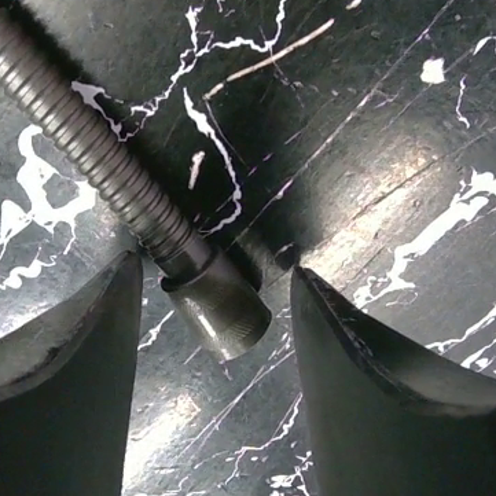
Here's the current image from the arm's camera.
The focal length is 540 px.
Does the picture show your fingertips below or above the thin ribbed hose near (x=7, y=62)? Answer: In the picture, the fingertips are below the thin ribbed hose near (x=7, y=62).
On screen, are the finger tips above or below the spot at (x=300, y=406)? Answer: The finger tips appear above the spot at (x=300, y=406) in the picture.
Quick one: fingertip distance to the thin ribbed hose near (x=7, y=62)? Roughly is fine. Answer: Close to 0.07 m.
